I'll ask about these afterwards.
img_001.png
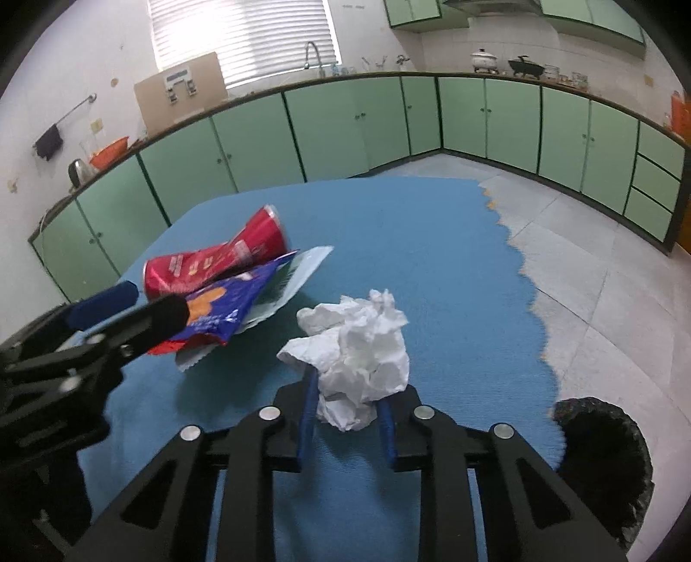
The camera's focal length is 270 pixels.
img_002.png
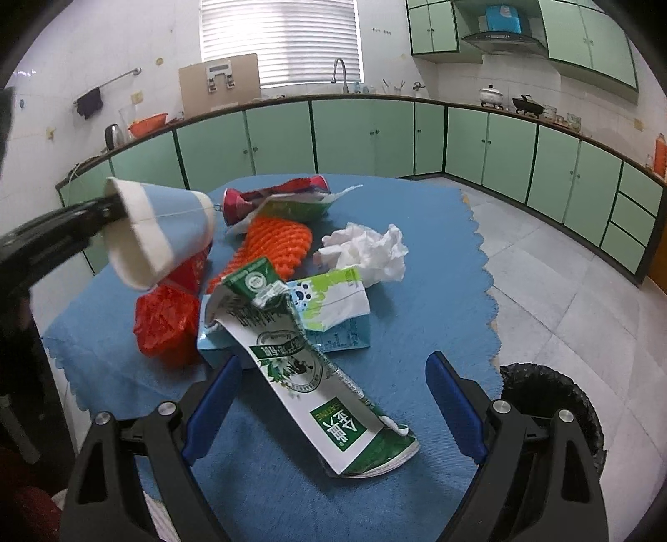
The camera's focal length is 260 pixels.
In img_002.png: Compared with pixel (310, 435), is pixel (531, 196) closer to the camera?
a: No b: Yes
a
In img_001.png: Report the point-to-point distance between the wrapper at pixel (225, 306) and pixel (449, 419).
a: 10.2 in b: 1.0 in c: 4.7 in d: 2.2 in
c
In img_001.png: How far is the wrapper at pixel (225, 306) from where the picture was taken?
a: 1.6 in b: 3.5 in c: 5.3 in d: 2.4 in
c
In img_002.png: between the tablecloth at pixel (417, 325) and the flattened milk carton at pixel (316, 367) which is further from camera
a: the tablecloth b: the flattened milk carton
a
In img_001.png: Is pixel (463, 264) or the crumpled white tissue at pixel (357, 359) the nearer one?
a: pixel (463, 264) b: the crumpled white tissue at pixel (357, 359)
b
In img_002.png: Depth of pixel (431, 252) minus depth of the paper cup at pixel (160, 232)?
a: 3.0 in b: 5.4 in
b
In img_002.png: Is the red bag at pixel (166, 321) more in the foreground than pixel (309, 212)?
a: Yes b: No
a
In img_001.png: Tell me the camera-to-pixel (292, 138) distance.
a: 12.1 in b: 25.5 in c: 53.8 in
c
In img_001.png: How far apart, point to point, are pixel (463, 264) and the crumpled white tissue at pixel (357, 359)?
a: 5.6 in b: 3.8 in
a
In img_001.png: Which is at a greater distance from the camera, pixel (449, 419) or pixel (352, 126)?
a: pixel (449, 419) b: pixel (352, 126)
b
